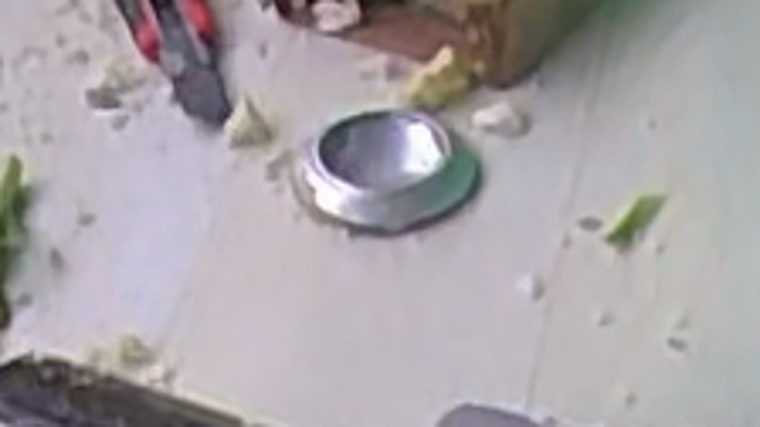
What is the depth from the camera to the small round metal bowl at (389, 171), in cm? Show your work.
Opposite edges: (298, 171), (481, 171)
Real size across the line of sight: about 6.3 cm
Size in pixels = 481 - 298 = 183 px
Focal length: about 2000 px
Depth = focal length * real size / size in pixels = 2000 * 6.3 / 183 = 68.9 cm
